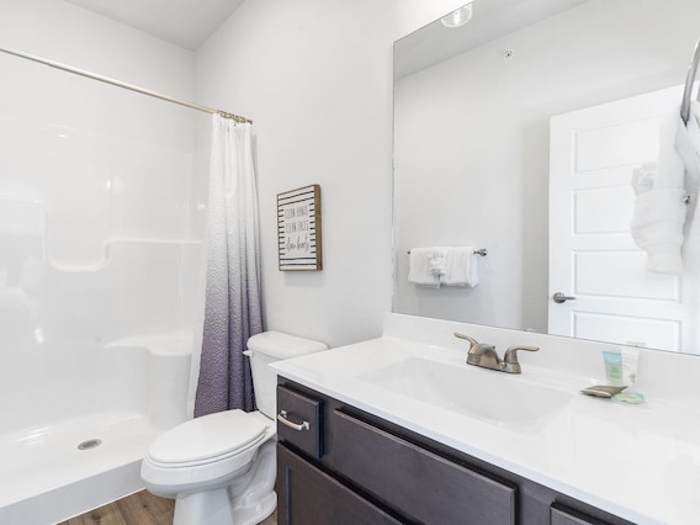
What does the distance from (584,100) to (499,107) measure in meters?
0.24

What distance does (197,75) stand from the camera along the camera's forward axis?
267 cm

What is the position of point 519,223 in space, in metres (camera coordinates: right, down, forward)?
(0.51, -0.12, 1.12)

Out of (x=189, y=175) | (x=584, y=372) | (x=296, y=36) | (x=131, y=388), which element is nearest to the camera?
(x=584, y=372)

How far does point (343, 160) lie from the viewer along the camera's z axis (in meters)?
1.54

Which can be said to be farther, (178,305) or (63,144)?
(178,305)

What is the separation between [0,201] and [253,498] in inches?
78.6

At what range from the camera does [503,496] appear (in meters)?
0.56

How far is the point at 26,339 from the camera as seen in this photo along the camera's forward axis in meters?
1.90

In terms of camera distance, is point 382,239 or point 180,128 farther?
point 180,128

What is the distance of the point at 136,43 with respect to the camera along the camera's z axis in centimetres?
239

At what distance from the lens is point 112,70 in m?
2.31

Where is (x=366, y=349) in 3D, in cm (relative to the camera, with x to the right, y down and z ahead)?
(5, 30, 123)

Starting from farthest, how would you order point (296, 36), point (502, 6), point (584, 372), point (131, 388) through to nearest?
point (131, 388) > point (296, 36) > point (502, 6) > point (584, 372)

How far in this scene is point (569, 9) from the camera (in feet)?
3.35

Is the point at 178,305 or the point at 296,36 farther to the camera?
the point at 178,305

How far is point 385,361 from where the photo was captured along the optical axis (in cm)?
109

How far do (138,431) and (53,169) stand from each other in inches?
62.9

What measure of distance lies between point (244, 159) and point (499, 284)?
1.47 m

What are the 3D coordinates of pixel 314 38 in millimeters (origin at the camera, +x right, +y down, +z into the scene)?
(-166, -1035, 1657)

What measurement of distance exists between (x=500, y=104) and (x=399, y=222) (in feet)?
1.64

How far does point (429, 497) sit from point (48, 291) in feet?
7.55

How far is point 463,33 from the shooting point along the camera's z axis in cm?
123
